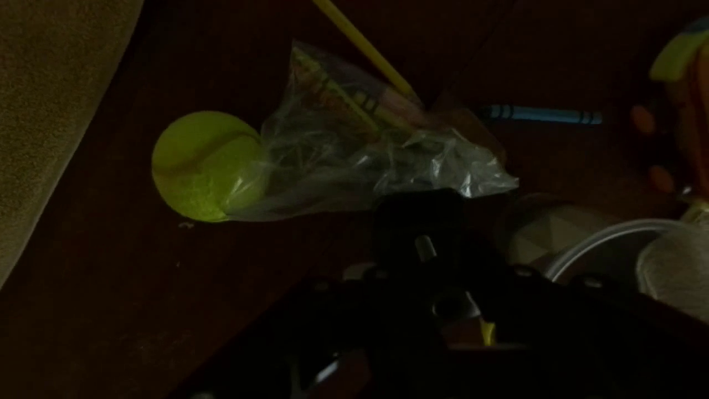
Verify: width of the yellow-green ball > 8 centimetres?
No
I want to know how far the yellow-green ball is from the camera. Tell me briefly.
Close to 21.4 centimetres.
How far is the clamp from me, looking through this camera? Tell me briefly.
I'd estimate 19.6 centimetres.
